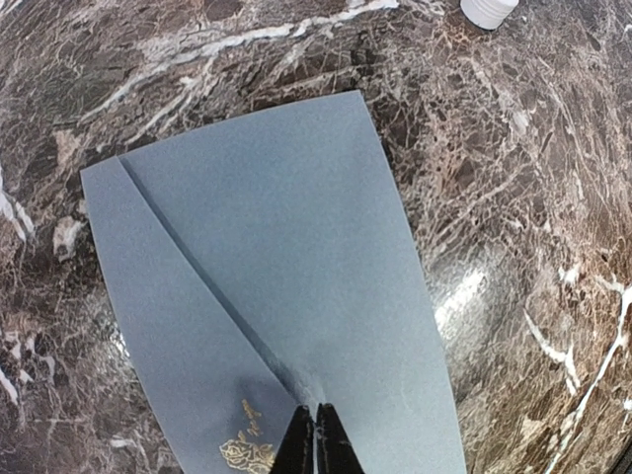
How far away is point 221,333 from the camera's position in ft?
0.359

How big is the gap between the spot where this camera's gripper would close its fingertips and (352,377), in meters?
0.026

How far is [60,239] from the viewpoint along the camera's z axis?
0.104 meters

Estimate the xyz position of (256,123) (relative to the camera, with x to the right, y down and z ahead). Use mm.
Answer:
(-18, -41, 116)

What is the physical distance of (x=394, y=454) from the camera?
0.372 ft

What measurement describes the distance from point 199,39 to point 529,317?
0.606 ft

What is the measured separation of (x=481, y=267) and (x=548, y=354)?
0.209 ft

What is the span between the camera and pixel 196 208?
0.364 ft

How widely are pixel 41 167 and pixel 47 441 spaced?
0.115 m

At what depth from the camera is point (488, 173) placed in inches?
5.07

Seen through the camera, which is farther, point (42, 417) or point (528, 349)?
point (528, 349)

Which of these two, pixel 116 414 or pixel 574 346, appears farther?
pixel 574 346

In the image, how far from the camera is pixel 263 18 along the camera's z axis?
0.393 ft

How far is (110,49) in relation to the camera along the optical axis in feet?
0.362

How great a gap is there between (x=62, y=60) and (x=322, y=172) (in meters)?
0.125

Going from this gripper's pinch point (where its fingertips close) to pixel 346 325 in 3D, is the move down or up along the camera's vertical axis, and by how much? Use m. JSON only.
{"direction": "up", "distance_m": 0.024}

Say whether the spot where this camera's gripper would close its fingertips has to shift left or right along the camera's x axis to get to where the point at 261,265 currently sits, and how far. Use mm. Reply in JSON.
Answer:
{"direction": "left", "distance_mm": 18}

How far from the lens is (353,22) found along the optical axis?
0.125 metres

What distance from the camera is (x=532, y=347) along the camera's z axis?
12.7cm

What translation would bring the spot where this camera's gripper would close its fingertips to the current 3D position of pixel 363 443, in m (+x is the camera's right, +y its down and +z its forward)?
(0.019, 0.025, 0.020)

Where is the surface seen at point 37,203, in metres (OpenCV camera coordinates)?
(-0.106, -0.013, 0.103)

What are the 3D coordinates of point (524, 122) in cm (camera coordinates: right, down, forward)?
(10.5, -5.6, 13.4)

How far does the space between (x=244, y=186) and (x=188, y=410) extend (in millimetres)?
83

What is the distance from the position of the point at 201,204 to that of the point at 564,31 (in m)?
0.241

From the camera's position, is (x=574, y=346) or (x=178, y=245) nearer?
(x=178, y=245)
